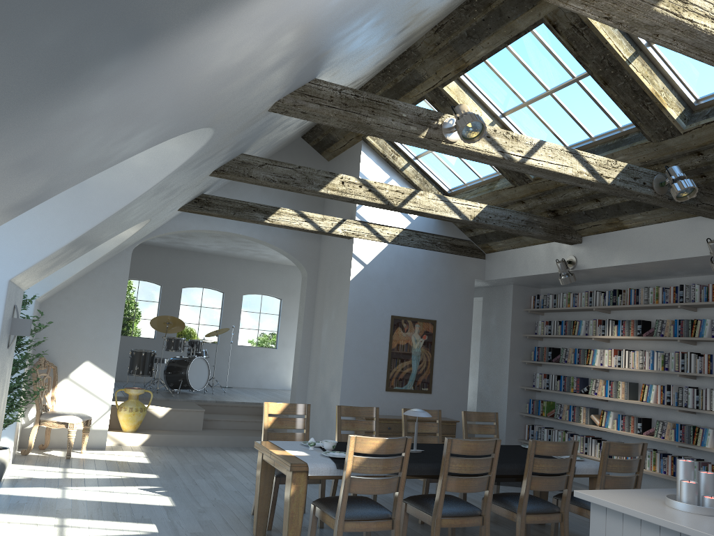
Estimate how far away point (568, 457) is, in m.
5.638
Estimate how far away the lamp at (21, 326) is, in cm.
462.3
